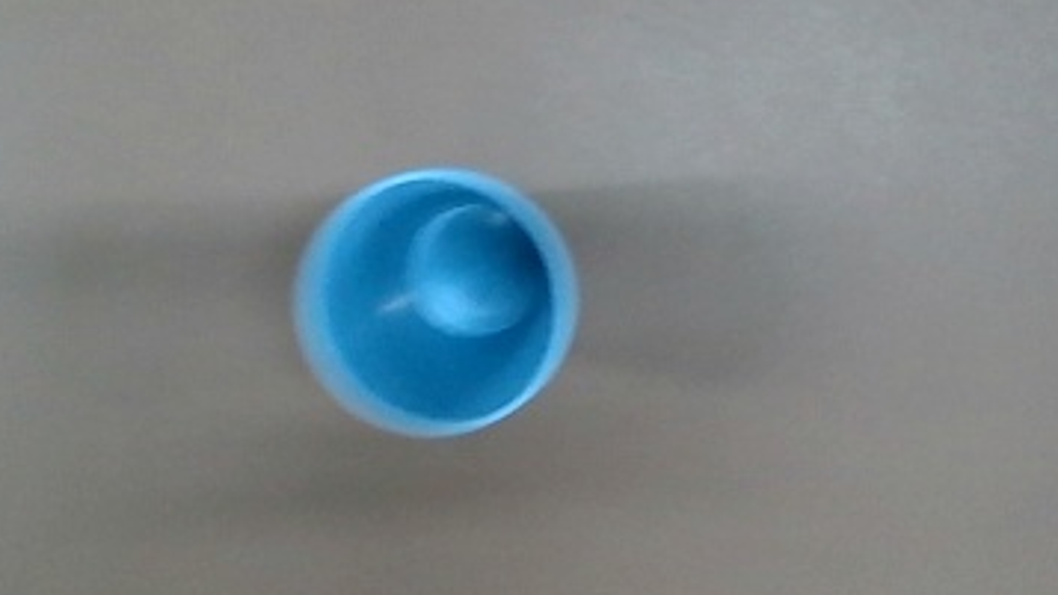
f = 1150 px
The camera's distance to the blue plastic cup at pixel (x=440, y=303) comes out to 17.8 inches.
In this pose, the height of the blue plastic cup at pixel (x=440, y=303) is 3.7 inches.
